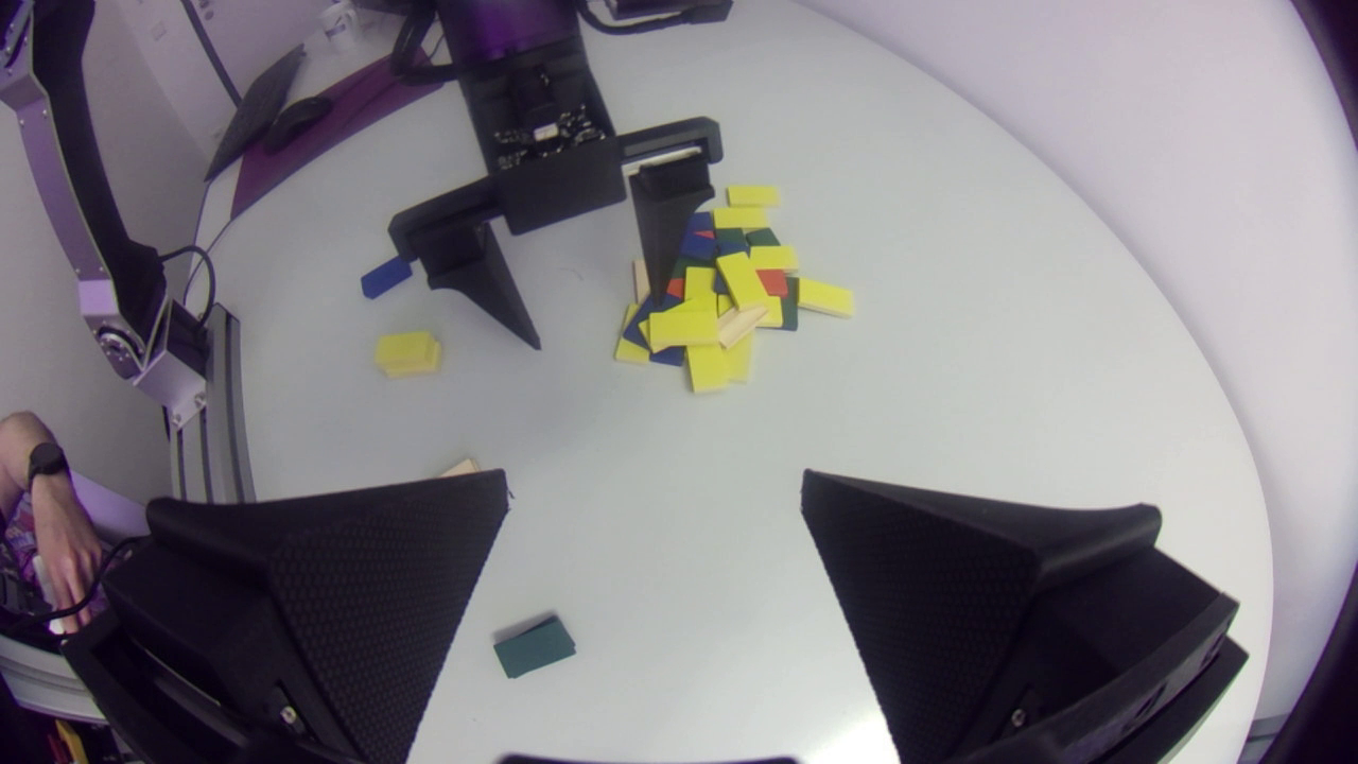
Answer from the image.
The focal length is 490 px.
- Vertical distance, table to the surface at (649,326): 2 cm.
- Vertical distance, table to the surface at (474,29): 21 cm.
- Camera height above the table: 28 cm.
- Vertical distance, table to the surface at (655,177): 13 cm.
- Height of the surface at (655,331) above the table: 2 cm.
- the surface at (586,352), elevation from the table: 0 cm.
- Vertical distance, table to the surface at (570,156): 18 cm.
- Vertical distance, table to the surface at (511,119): 18 cm.
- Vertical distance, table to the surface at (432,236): 13 cm.
